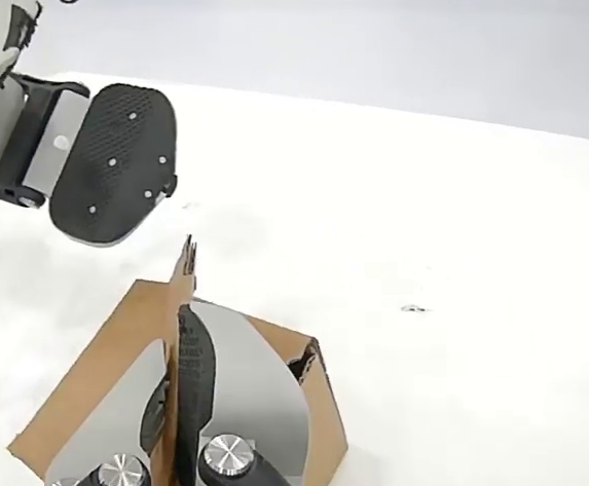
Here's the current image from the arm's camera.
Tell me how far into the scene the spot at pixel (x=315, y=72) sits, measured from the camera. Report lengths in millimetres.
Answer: Roughly 1873 mm
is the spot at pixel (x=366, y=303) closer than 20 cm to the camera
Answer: No
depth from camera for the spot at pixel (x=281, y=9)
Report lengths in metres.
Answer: Roughly 2.314 m
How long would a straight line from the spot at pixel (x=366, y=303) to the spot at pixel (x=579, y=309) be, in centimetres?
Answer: Roughly 9.4 cm
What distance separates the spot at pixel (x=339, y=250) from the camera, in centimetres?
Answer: Roughly 29.6 cm
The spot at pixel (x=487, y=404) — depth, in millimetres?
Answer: Roughly 216 mm
